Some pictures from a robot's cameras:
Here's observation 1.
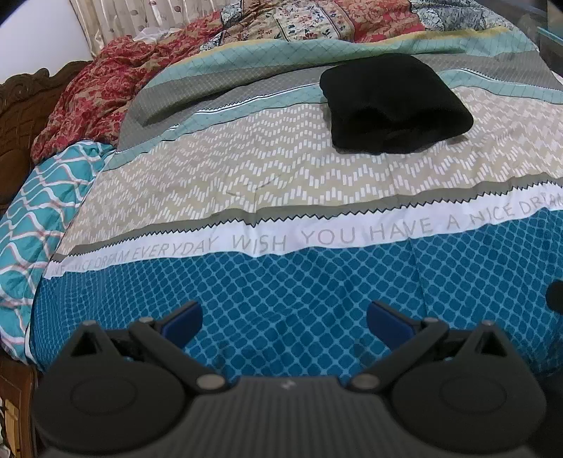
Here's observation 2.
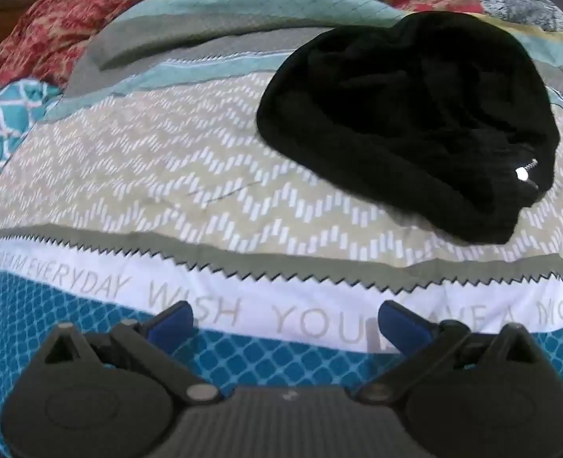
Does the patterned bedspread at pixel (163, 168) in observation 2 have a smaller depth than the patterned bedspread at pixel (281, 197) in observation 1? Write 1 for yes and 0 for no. 1
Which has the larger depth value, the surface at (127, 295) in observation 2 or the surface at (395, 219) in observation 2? The surface at (395, 219) in observation 2
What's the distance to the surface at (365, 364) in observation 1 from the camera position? 17.6cm
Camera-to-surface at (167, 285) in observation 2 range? 17.2cm
